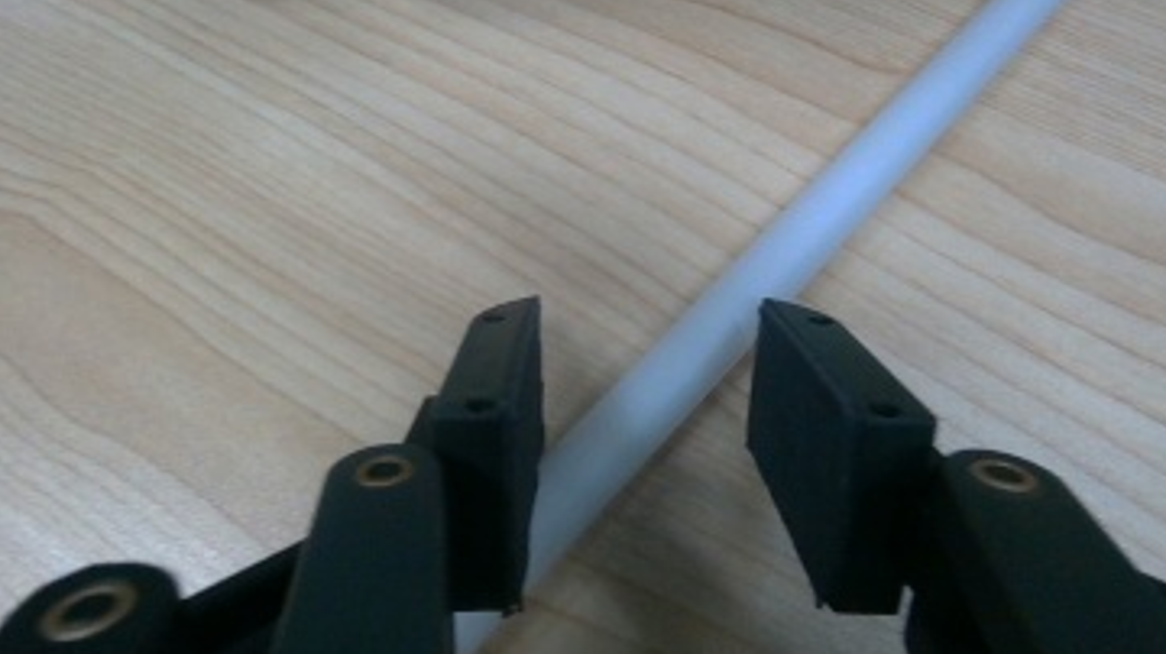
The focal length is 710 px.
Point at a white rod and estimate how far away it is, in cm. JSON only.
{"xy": [629, 422], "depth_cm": 9.8}
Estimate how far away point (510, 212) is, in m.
0.13
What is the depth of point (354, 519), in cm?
6.1
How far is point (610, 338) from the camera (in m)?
0.12
